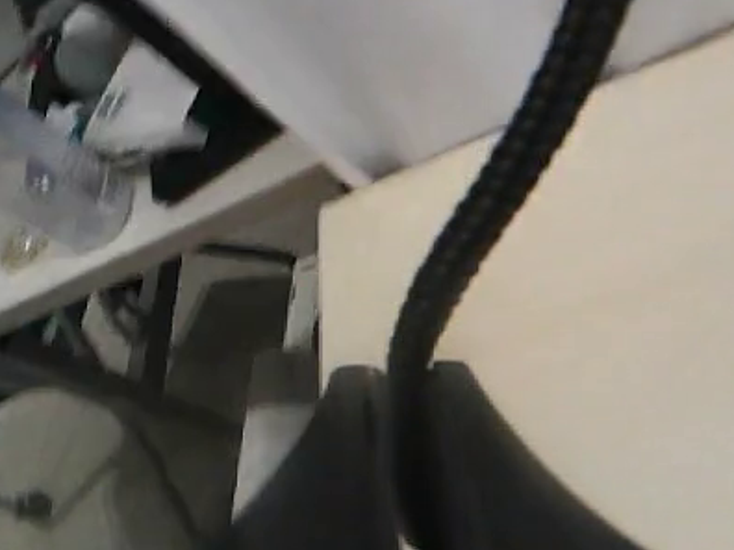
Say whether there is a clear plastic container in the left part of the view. Yes, a clear plastic container is at the left.
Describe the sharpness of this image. The image is soft and somewhat blurry, with little fine detail.
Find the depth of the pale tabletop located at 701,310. It's 40.0 cm away.
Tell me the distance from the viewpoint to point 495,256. About 48.7 cm from the camera.
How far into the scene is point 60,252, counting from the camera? Close to 75.9 cm.
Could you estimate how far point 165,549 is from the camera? Roughly 169.8 cm.
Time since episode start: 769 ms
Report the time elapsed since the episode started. 769 ms
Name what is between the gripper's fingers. A black braided cord
